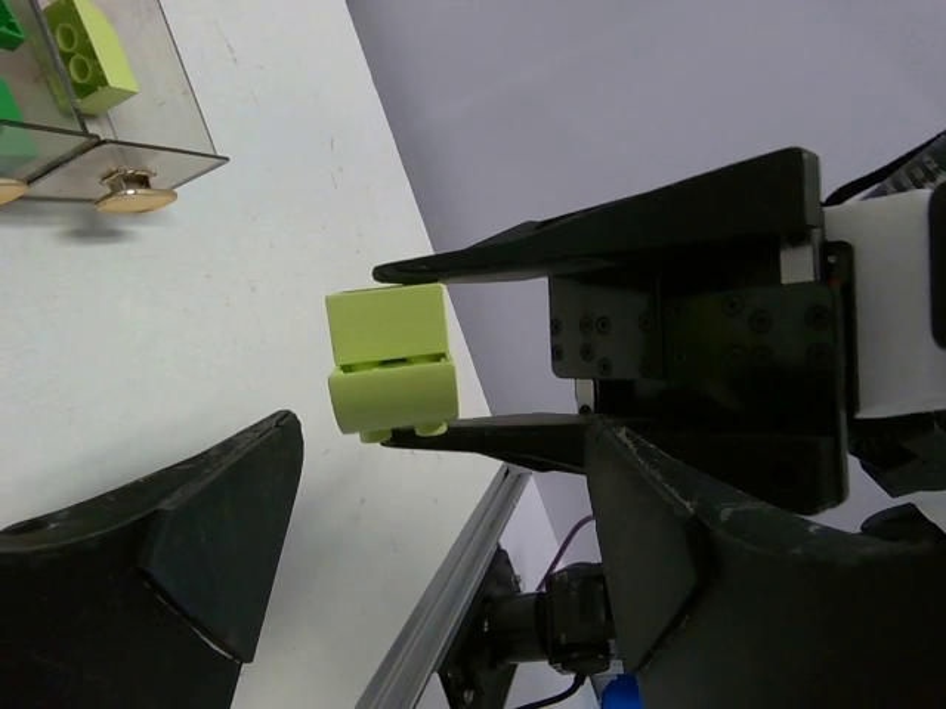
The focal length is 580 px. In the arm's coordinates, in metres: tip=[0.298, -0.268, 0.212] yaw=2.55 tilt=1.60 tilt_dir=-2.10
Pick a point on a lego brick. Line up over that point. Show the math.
Lego brick: at (379, 324)
Spot straight below the gripper: (436, 426)
Error right in the image ≈ -0.019 m
Error up in the image ≈ 0.025 m
Image right, in the arm's axes = (cos(yaw), sin(yaw)) = (cos(2.55), sin(2.55)) = (-0.830, 0.558)
Image up, in the arm's axes = (-sin(yaw), cos(yaw)) = (-0.558, -0.830)
Move = error right * image right + error up * image up = -0.019 * (-0.830, 0.558) + 0.025 * (-0.558, -0.830) = (0.002, -0.031) m
Goal = tip + move = (0.298, -0.268) + (0.002, -0.031) = (0.300, -0.299) m
Length of the move = sqrt(0.002^2 + (-0.031)^2) = 0.031 m
Already lined up (within 0.02 m)? 0.031 >= 0.02, so no
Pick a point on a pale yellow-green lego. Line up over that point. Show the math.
Pale yellow-green lego: at (392, 380)
Spot straight below the gripper: (436, 426)
Error right in the image ≈ -0.014 m
Error up in the image ≈ 0.008 m
Image right, in the arm's axes = (cos(yaw), sin(yaw)) = (cos(2.55), sin(2.55)) = (-0.830, 0.558)
Image up, in the arm's axes = (-sin(yaw), cos(yaw)) = (-0.558, -0.830)
Move = error right * image right + error up * image up = -0.014 * (-0.830, 0.558) + 0.008 * (-0.558, -0.830) = (0.007, -0.014) m
Goal = tip + move = (0.298, -0.268) + (0.007, -0.014) = (0.305, -0.282) m
Length of the move = sqrt(0.007^2 + (-0.014)^2) = 0.016 m
Already lined up (within 0.02 m)? 0.016 < 0.02, so yes
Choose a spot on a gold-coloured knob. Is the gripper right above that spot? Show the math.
Gold-coloured knob: at (133, 195)
Spot straight below the gripper: (436, 426)
Error right in the image ≈ -0.044 m
Error up in the image ≈ 0.155 m
Image right, in the arm's axes = (cos(yaw), sin(yaw)) = (cos(2.55), sin(2.55)) = (-0.830, 0.558)
Image up, in the arm's axes = (-sin(yaw), cos(yaw)) = (-0.558, -0.830)
Move = error right * image right + error up * image up = -0.044 * (-0.830, 0.558) + 0.155 * (-0.558, -0.830) = (-0.050, -0.153) m
Goal = tip + move = (0.298, -0.268) + (-0.050, -0.153) = (0.248, -0.421) m
Length of the move = sqrt((-0.050)^2 + (-0.153)^2) = 0.161 m
Lined up (within 0.02 m)? 0.161 >= 0.02, so no
